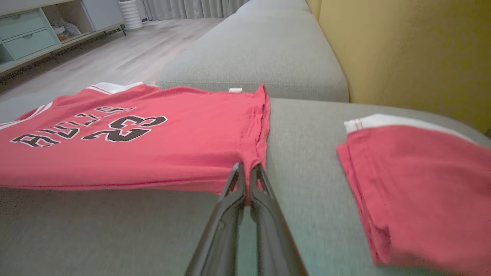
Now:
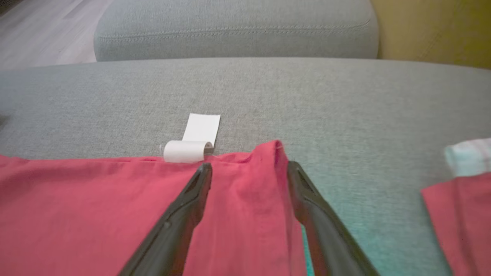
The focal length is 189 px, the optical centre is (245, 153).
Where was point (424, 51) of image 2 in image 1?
[375, 101]
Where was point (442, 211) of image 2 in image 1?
[343, 151]
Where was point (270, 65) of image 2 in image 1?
[270, 99]
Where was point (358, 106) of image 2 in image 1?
[314, 117]
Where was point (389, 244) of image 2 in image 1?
[317, 164]
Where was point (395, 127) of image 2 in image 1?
[331, 126]
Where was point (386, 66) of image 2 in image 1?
[338, 104]
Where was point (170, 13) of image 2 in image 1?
[211, 72]
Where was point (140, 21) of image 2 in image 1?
[191, 74]
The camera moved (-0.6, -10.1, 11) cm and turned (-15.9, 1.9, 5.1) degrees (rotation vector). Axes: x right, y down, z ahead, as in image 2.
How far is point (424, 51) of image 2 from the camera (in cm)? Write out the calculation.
Same point in image 1: (375, 101)
Lens distortion: too large to triangulate
Estimated depth: about 27.1 cm
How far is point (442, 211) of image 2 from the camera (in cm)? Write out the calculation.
Same point in image 1: (343, 151)
Lens distortion: too large to triangulate
Estimated depth: about 9.6 cm
